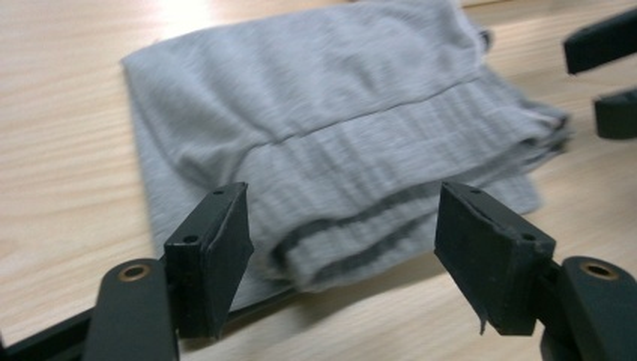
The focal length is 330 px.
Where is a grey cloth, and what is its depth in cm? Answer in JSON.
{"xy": [341, 106], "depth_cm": 15.3}
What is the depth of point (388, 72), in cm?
17.1
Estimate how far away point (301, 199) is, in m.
0.12
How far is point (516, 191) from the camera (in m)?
0.15
